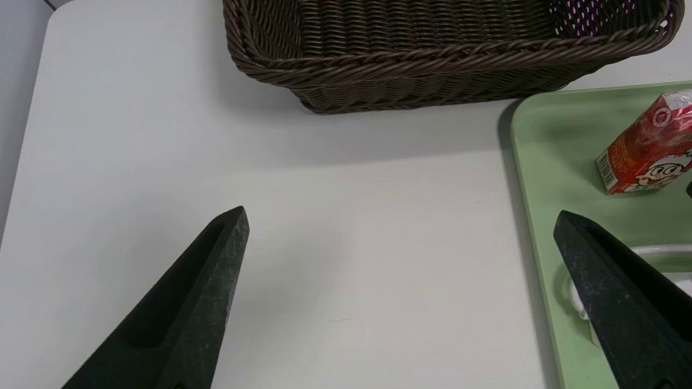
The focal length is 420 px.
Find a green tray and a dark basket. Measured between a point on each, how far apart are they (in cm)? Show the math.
Green tray: at (567, 122), depth ≈ 35.0 cm
Dark basket: at (468, 58), depth ≈ 25.8 cm
Gap across the image ≈ 10.8 cm
Depth gap = 35.0 - 25.8 = 9.2 cm
Straight-line distance = √(gap across the image² + depth gap²) = √(10.8² + 9.2²) = 14.2 cm
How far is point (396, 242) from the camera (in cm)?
32.5
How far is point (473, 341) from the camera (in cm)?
30.0
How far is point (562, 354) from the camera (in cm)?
29.1
